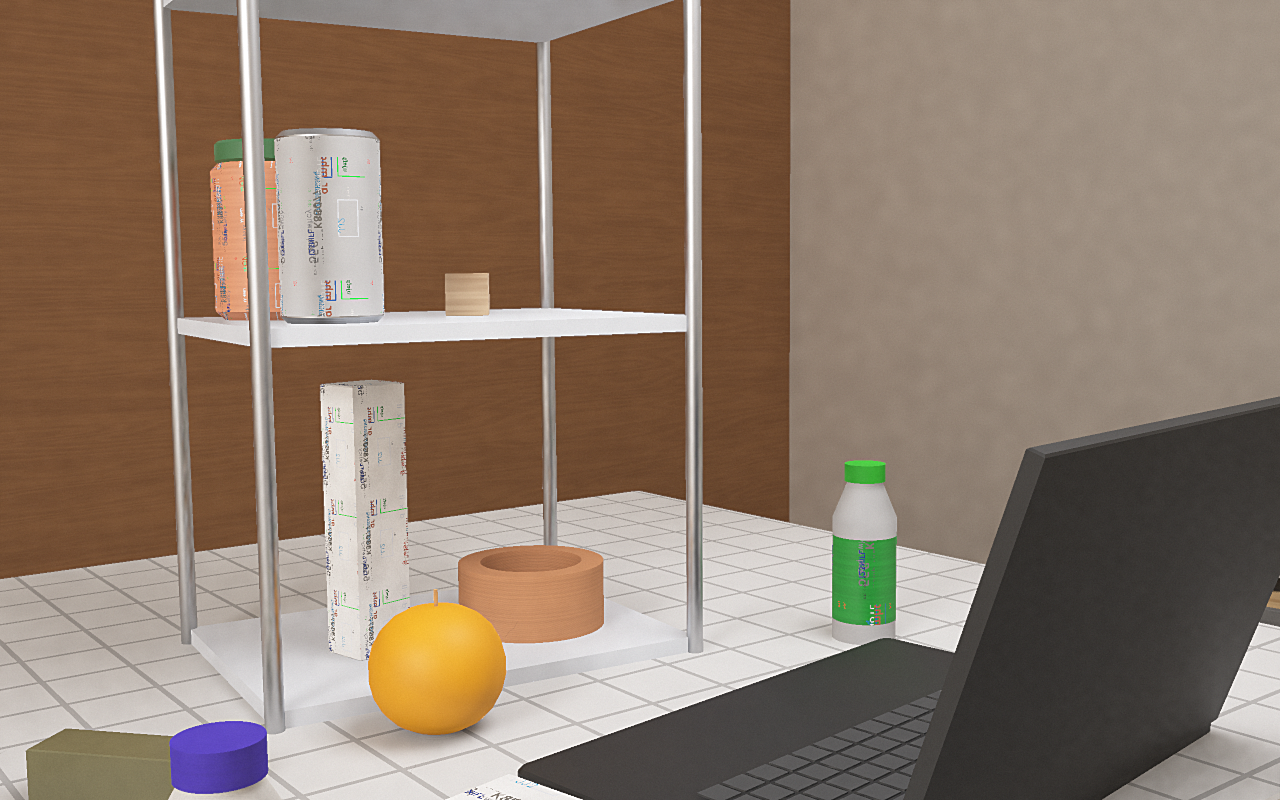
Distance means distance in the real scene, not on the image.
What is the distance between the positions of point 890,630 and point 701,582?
14.8 centimetres

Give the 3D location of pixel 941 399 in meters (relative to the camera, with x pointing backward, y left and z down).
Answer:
(-4.601, -1.053, -0.002)

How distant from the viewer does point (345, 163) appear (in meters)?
0.823

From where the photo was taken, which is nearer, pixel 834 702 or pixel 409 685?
pixel 409 685

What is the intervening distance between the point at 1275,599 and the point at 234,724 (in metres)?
1.532

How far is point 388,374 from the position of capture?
12.427 feet

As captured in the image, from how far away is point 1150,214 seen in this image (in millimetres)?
4023

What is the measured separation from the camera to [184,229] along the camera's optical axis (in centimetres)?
332.9

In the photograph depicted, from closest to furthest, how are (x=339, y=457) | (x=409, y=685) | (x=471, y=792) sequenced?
1. (x=471, y=792)
2. (x=409, y=685)
3. (x=339, y=457)

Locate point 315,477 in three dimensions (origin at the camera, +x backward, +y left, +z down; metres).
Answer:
(-3.642, 0.897, 0.214)

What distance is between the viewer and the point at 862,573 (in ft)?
3.154

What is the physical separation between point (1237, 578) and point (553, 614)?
17.88 inches

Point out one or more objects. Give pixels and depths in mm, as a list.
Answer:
- block (99, 766): 682 mm
- bottle (864, 557): 960 mm

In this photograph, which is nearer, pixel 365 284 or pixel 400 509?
pixel 365 284

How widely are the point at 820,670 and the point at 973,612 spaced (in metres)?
0.386

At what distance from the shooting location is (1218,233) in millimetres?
3883

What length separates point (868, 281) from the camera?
4.781 meters

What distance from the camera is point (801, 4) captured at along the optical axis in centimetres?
489.9
